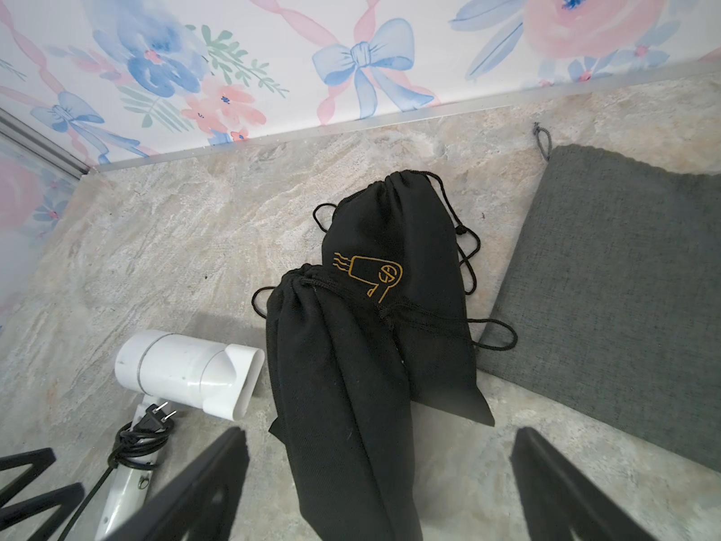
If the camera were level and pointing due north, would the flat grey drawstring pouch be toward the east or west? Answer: east
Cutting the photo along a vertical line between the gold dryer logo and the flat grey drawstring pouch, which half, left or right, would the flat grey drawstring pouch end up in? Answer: right
